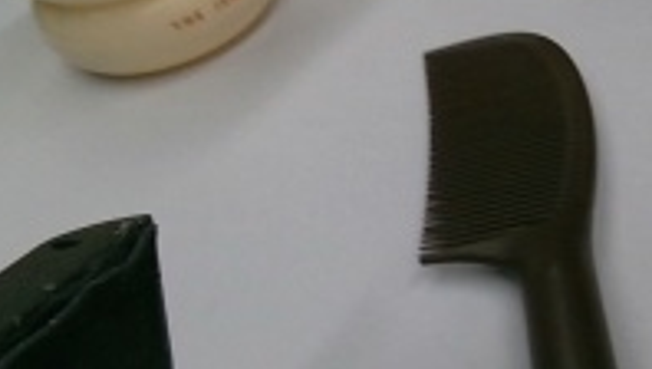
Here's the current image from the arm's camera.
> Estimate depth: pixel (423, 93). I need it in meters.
0.252
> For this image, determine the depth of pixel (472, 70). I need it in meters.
0.247
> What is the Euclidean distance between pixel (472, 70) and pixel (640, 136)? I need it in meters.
0.065
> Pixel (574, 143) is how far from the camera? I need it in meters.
0.203
